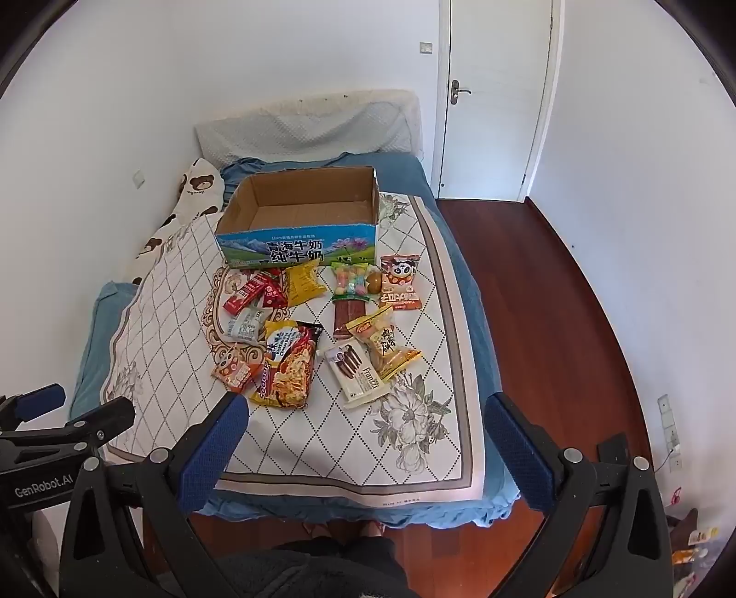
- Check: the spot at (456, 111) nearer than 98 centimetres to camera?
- nope
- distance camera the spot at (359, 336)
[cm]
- 49.8 centimetres
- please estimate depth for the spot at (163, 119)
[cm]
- 113.8 centimetres
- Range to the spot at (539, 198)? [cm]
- 194.8 centimetres
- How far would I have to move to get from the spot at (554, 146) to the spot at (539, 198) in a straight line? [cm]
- 50.4 centimetres
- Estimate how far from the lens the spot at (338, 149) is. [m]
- 1.712 metres
